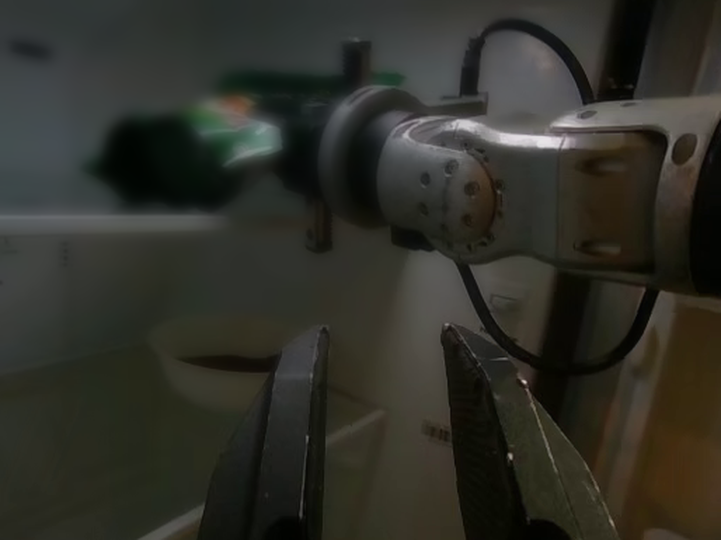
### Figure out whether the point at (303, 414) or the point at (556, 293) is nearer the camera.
The point at (303, 414)

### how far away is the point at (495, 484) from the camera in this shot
Roughly 7.4 centimeters

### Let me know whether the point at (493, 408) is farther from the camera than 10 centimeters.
No

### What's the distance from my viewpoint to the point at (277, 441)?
Roughly 7.4 centimeters

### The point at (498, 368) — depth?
Roughly 8.7 centimeters

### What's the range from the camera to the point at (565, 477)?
Roughly 7.0 centimeters

